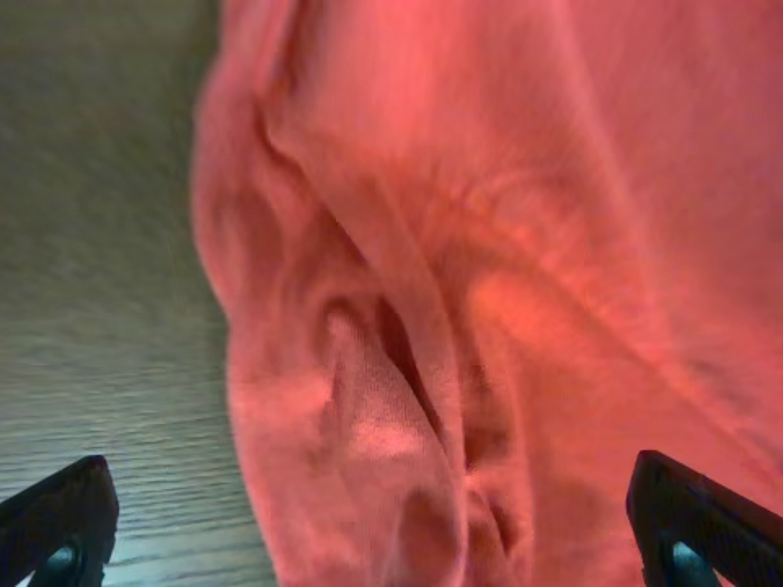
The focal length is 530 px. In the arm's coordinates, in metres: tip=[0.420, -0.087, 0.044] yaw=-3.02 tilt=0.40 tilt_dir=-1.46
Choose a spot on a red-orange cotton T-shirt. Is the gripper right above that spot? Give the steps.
Red-orange cotton T-shirt: at (547, 196)
Spot straight below the gripper: (372, 406)
Gap right in the image ≈ 0.048 m
Gap up in the image ≈ 0.059 m
Image right, in the arm's axes = (cos(yaw), sin(yaw)) = (cos(-3.02), sin(-3.02)) = (-0.993, -0.121)
Image up, in the arm's axes = (-sin(yaw), cos(yaw)) = (0.121, -0.993)
Move = gap right × image right + gap up × image up = 0.048 × (-0.993, -0.121) + 0.059 × (0.121, -0.993) = (-0.041, -0.064) m
Target = tip + move = (0.420, -0.087) + (-0.041, -0.064) = (0.379, -0.151) m
Distance to move = √((-0.041)² + (-0.064)²) = 0.076 m
Lined up (within 0.02 m)? 0.076 ≥ 0.02, so no
